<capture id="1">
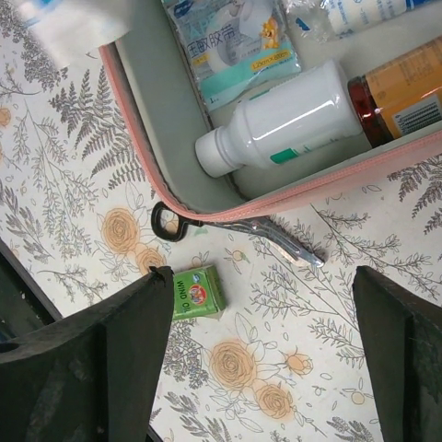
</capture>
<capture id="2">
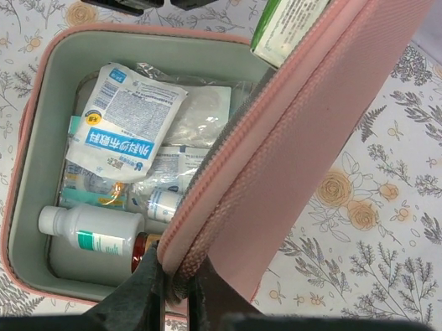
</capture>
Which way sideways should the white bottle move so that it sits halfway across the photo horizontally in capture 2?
right
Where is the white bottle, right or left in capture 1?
right
